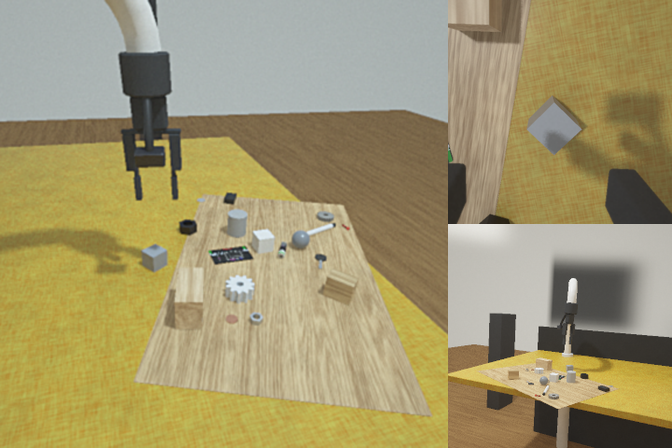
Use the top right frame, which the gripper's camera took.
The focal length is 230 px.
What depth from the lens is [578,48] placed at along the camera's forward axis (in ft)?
0.752

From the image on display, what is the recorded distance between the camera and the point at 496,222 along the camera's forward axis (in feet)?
0.847

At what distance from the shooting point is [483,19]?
0.529 ft

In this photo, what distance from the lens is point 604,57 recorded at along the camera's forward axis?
233mm

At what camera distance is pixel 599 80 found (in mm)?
239

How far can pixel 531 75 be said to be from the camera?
0.232m

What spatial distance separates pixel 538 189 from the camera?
10.40 inches

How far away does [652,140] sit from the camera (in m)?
0.260

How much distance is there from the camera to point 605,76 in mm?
238
